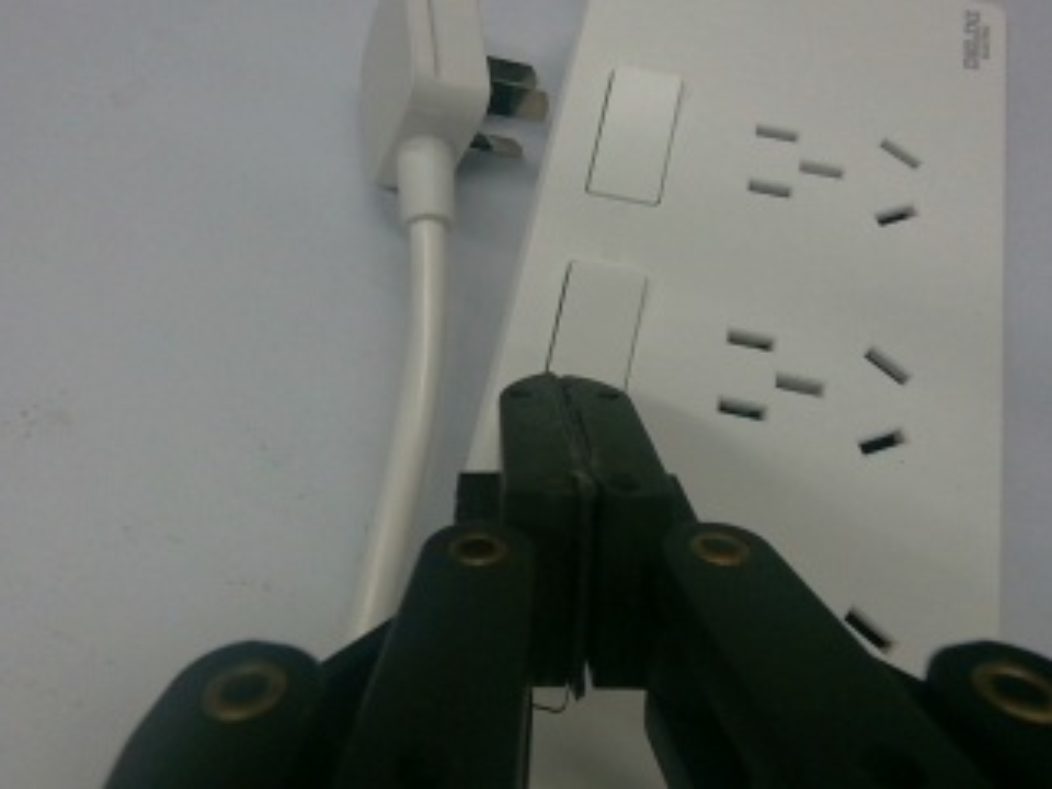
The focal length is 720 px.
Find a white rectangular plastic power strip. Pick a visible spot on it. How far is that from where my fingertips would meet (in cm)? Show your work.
Where the fingertips would meet: pixel (551, 435), depth: about 11.2 cm
White rectangular plastic power strip: pixel (764, 271), depth: about 12.8 cm
Ahead = object depth - fingertip depth = 12.8 - 11.2 = 1.6 cm
Right of the fingertips: about 4.0 cm
Down from the fingertips: about -2.9 cm
Straight-line distance = sqrt(ahead^2 + right^2 + down^2) = sqrt(1.6^2 + 4.0^2 + (-2.9)^2) = 5.2 cm
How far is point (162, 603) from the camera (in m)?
0.136
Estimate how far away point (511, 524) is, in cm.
7.6
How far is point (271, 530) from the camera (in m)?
0.140
